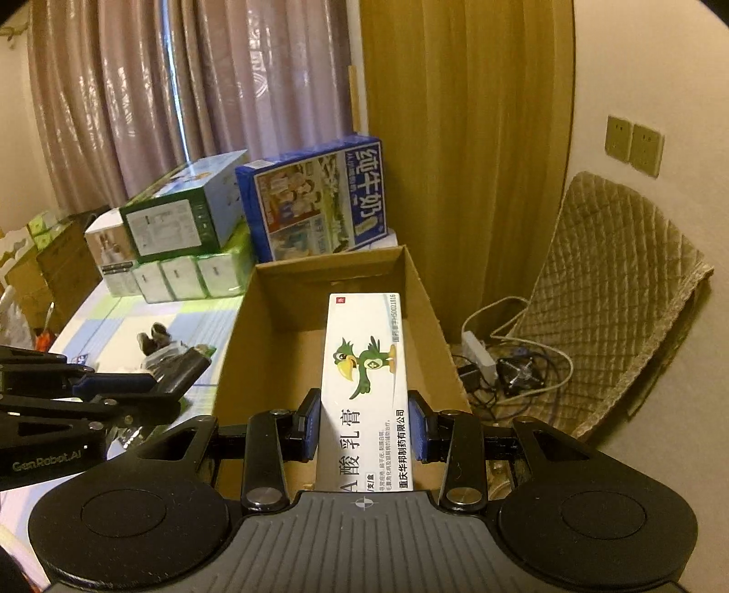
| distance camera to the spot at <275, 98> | 122.7 cm |
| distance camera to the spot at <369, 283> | 48.7 cm |
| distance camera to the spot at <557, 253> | 71.4 cm |
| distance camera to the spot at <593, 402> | 55.7 cm |
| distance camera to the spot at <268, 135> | 132.0 cm |
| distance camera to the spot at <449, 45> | 52.8 cm |
